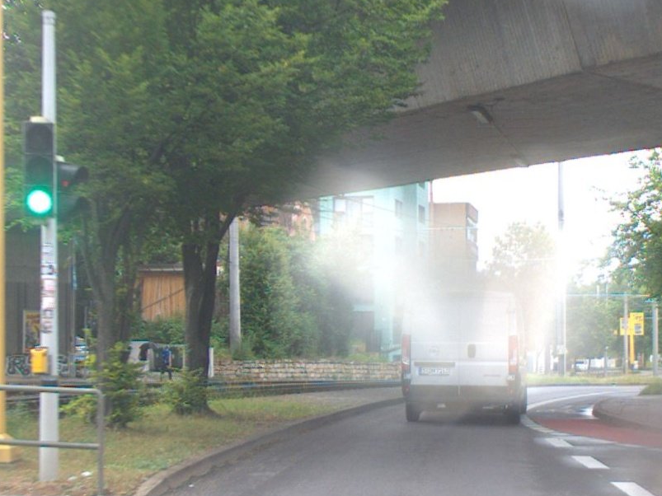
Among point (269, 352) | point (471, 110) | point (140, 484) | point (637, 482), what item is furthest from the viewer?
point (269, 352)

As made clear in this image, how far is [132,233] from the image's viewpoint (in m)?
17.3

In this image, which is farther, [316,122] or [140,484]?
[316,122]

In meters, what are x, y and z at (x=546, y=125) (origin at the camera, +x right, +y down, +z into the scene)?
(5.16, -2.78, 31.88)

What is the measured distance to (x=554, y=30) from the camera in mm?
26645

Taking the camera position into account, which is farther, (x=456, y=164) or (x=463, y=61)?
(x=456, y=164)

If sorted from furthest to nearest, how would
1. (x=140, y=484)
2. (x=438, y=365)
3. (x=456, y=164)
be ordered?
(x=456, y=164)
(x=438, y=365)
(x=140, y=484)

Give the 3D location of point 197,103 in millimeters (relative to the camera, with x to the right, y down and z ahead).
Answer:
(-1451, -1498, 14636)

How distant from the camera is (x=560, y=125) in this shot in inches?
1249

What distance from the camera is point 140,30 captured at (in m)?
13.4

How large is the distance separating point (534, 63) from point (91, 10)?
15239mm

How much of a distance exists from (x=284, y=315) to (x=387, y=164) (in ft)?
123

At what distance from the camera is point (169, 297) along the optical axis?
76.5 meters

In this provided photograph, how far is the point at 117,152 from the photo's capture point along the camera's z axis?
15.1 m

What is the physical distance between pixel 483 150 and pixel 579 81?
8427mm

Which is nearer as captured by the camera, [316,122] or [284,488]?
[284,488]

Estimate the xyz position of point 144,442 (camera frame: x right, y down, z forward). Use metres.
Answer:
(-2.14, 2.13, 15.27)

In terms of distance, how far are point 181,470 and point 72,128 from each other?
3.53 m

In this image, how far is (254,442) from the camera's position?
16.7 meters

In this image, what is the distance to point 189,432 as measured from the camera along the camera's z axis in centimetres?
1660

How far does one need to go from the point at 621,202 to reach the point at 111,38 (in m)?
37.3

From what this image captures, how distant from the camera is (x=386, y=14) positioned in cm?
1807

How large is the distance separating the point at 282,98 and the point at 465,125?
1592 cm
